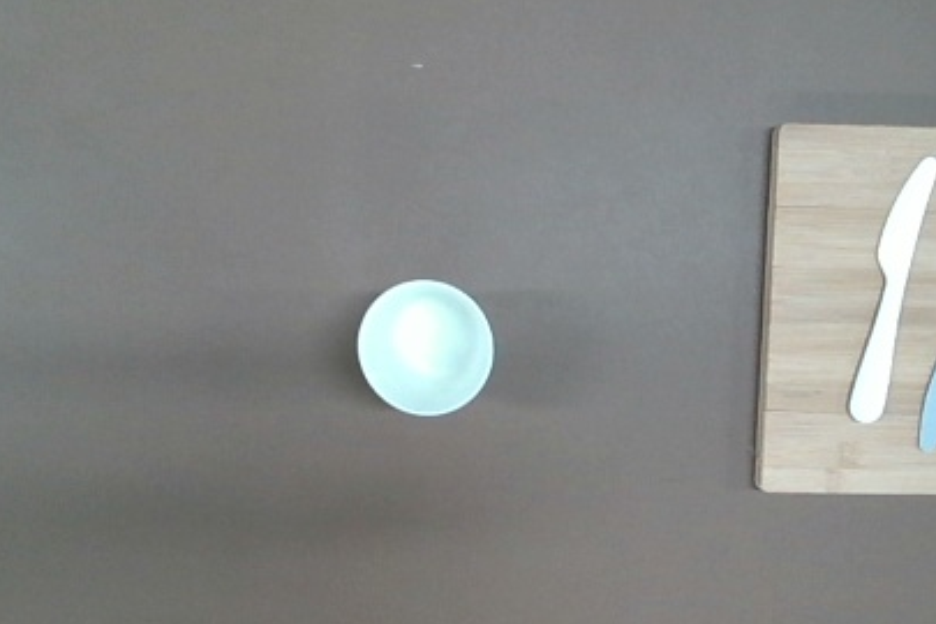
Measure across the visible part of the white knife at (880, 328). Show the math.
Real size ≈ 16.7 cm
Endpoints: (859, 421), (918, 165)
Size in pixels = sqrt((918 - 859)^2 + (421 - 165)^2) = 263 px
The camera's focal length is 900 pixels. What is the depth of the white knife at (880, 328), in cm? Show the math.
Depth = focal length * real size / size in pixels = 900 * 16.7 / 263 = 57.1 cm
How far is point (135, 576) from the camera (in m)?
0.595
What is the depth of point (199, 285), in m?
0.573
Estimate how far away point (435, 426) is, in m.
0.588
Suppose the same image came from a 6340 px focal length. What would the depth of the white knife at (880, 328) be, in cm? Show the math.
Depth = focal length * real size / size in pixels = 6340 * 16.7 / 263 = 402.6 cm
